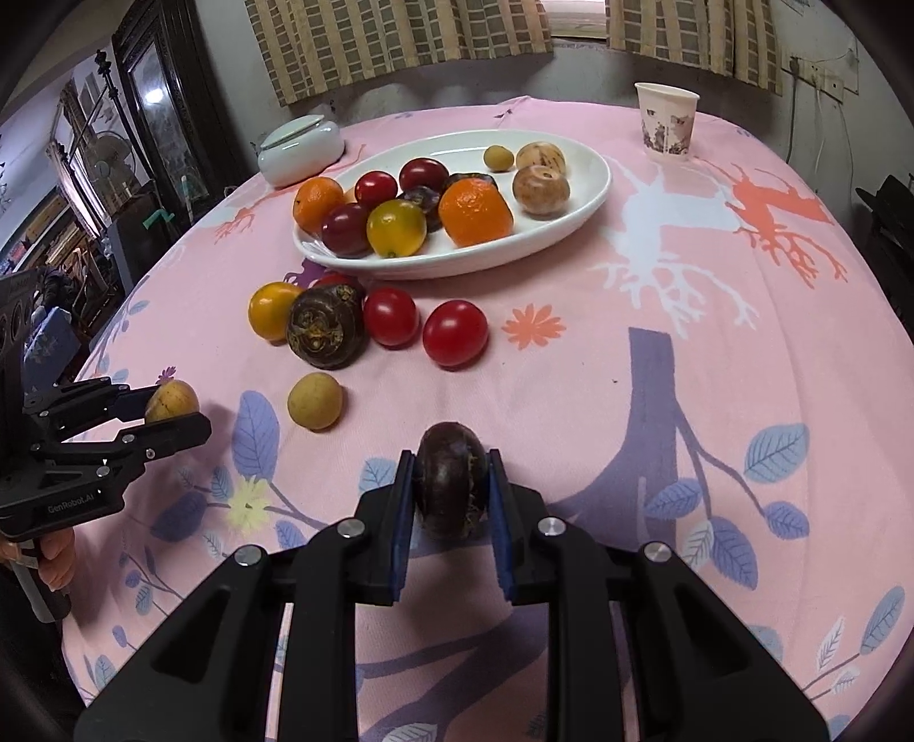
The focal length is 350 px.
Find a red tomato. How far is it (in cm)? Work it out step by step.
Pixel: (455, 333)
Edges: (431, 357), (480, 309)
Size in the image = √((480 − 431)² + (357 − 309)²) = 69 px
Real size ≈ 3.2 cm
Depth = focal length × real size / size in the image = 350 × 3.2 / 69 = 16.2 cm
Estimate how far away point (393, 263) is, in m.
0.176
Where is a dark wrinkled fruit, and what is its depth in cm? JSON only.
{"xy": [452, 467], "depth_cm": 10.6}
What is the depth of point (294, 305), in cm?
17.5
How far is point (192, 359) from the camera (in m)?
0.234
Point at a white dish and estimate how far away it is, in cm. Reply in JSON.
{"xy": [461, 150], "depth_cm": 31.6}
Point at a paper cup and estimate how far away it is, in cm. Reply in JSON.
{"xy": [668, 109], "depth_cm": 22.5}
